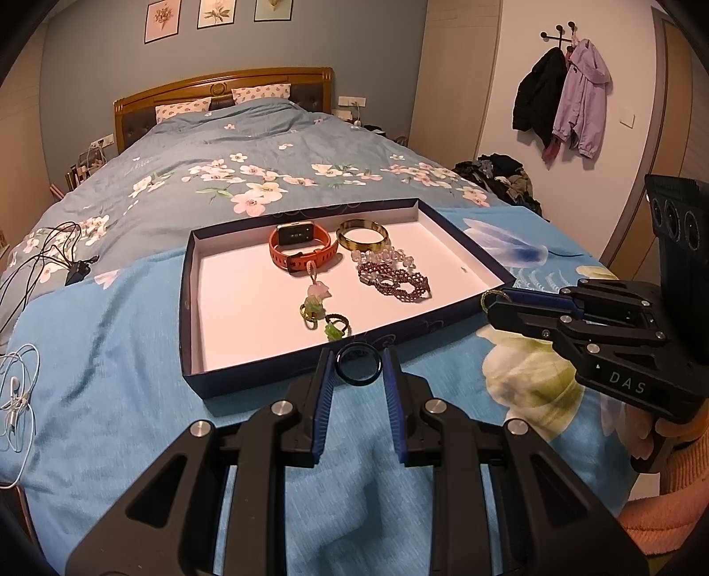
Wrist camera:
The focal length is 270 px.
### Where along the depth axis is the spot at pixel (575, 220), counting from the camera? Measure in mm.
Around 1182 mm

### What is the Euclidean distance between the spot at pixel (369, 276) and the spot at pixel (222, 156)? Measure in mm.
Around 767 mm

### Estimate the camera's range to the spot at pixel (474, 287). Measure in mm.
Around 276 mm

